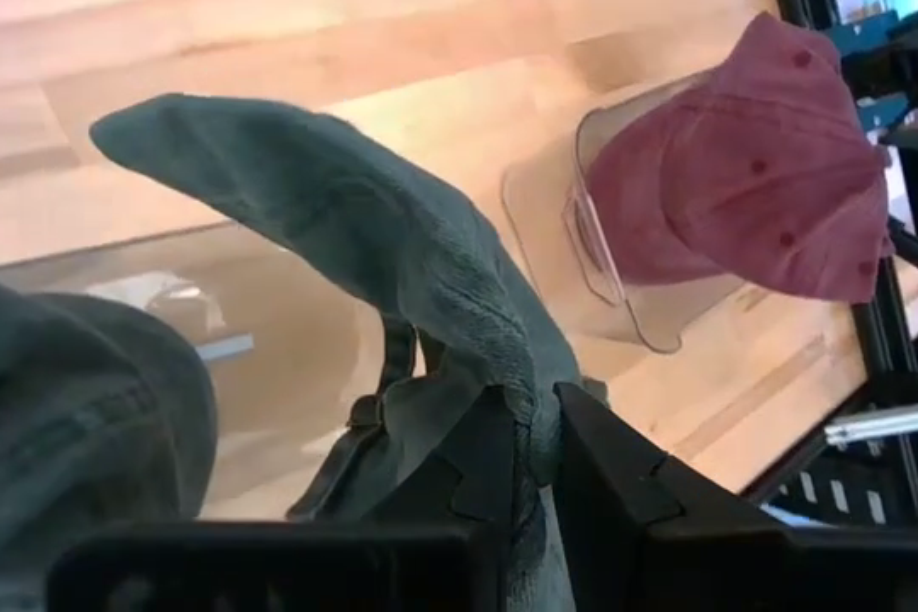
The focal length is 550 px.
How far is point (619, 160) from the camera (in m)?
0.434
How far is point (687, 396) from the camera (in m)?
0.554
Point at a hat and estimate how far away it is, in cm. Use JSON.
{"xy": [736, 184], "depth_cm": 36.6}
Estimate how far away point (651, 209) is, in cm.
41.4
